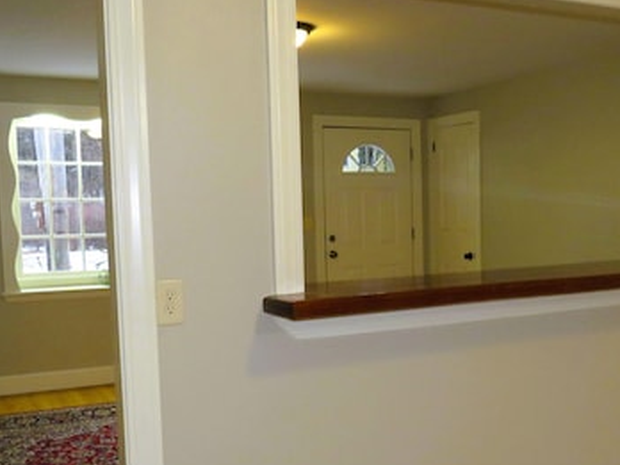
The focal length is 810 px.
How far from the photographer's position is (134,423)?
2.14 m

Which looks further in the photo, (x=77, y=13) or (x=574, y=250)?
(x=574, y=250)

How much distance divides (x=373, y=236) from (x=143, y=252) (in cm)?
490

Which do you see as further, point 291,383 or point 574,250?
point 574,250

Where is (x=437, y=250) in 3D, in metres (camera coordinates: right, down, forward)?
(1.13, 0.16, 7.07)

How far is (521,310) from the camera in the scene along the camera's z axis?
2.65m

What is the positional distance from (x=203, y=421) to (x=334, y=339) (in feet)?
1.47

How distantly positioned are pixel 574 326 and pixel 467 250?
3.85 metres

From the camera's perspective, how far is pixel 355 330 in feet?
7.83

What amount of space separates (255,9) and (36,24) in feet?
7.82

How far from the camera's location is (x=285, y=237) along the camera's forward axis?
2.30 m

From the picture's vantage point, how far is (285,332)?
2.31 m

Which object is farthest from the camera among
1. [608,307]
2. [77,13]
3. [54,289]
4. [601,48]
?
[54,289]

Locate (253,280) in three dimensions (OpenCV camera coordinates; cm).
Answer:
(-16, 14, 228)

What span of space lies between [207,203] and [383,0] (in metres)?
1.94

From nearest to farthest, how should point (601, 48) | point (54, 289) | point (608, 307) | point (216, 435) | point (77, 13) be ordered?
point (216, 435)
point (608, 307)
point (77, 13)
point (601, 48)
point (54, 289)

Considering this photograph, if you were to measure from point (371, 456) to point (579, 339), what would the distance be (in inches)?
36.0

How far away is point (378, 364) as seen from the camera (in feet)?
8.06

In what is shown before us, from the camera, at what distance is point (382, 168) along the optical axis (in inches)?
276

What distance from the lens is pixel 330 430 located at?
2392 mm

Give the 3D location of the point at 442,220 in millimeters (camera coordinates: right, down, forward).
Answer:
(1162, -107, 6998)

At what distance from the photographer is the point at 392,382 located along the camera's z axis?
97.8 inches

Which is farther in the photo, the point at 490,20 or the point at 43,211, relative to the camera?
the point at 43,211
